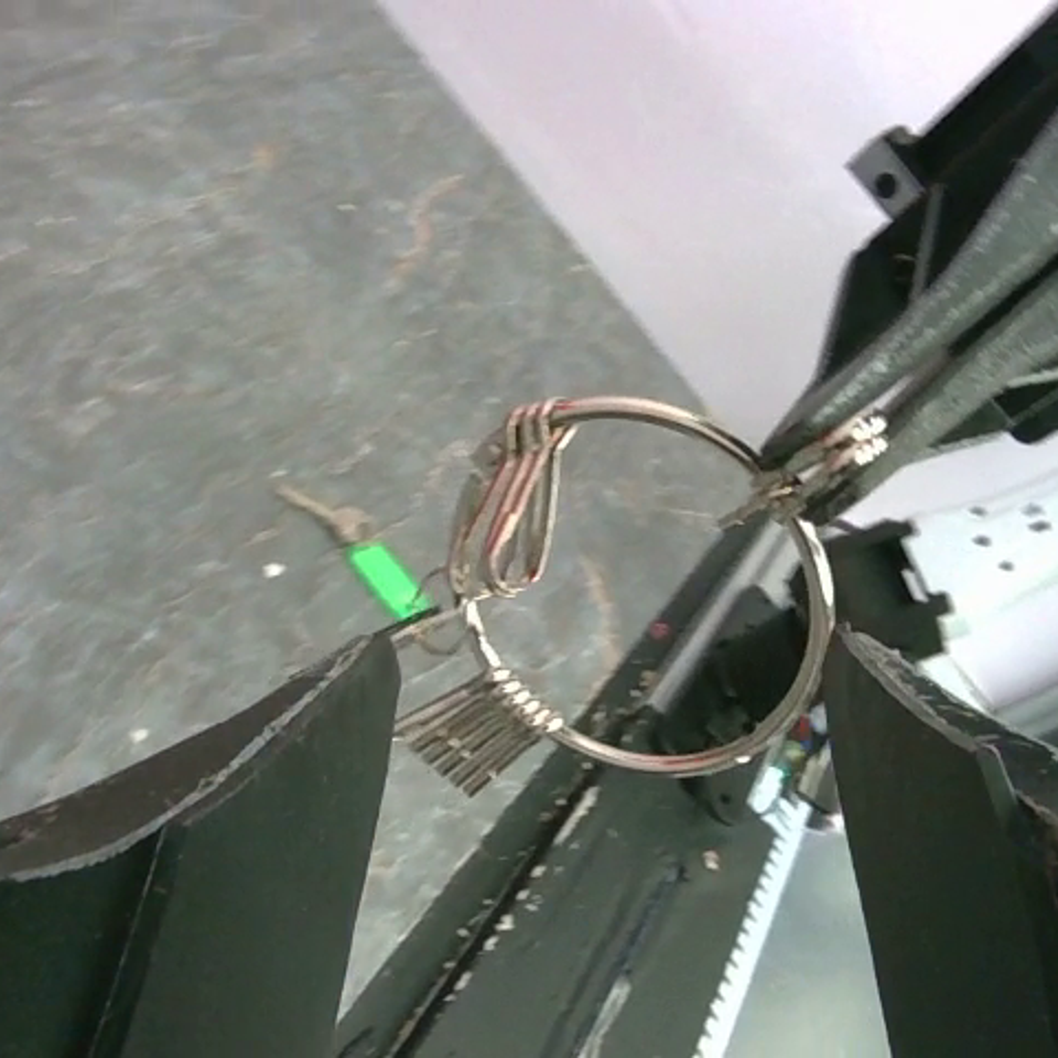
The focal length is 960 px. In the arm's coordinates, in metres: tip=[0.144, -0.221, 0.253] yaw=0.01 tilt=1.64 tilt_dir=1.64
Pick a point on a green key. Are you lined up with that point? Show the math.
Green key: at (382, 578)
Going straight down, the gripper lands at: (73, 1034)
Gap right in the image ≈ 0.060 m
Gap up in the image ≈ 0.214 m
Image right, in the arm's axes = (cos(yaw), sin(yaw)) = (cos(0.01), sin(0.01)) = (1.000, 0.010)
Image up, in the arm's axes = (-sin(yaw), cos(yaw)) = (-0.010, 1.000)
Move = gap right × image right + gap up × image up = 0.060 × (1.000, 0.010) + 0.214 × (-0.010, 1.000) = (0.058, 0.215) m
New position = tip + move = (0.144, -0.221) + (0.058, 0.215) = (0.202, -0.006) m
Length of the move = √(0.058² + 0.215²) = 0.223 m
Lined up (within 0.02 m)? 0.223 ≥ 0.02, so no
